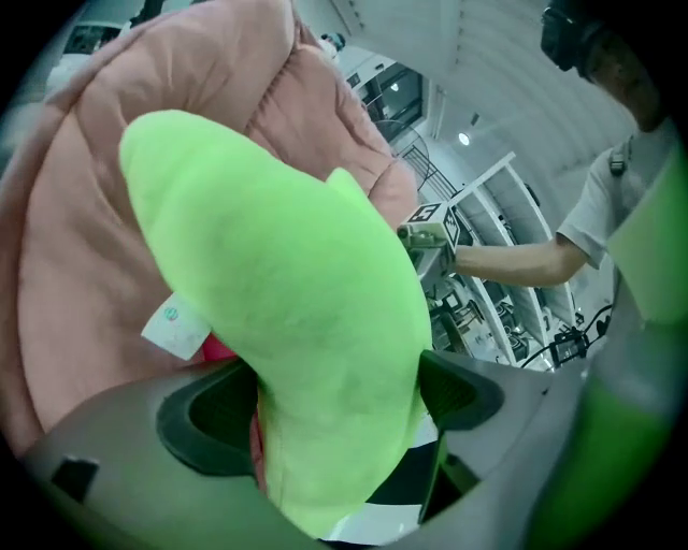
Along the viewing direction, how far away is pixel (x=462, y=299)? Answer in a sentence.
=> The distance between the lens and pixel (x=462, y=299) is 51.4 inches.
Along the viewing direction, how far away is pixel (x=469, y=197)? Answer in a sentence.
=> The distance between the lens and pixel (x=469, y=197) is 43.0 inches.
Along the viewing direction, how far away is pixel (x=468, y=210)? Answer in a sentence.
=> The distance between the lens and pixel (x=468, y=210) is 51.1 inches.
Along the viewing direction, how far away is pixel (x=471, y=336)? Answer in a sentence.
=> The distance between the lens and pixel (x=471, y=336) is 62.8 inches.
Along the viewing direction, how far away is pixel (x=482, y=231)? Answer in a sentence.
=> The distance between the lens and pixel (x=482, y=231) is 51.3 inches.
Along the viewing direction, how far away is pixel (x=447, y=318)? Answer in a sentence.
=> The distance between the lens and pixel (x=447, y=318) is 41.5 inches.
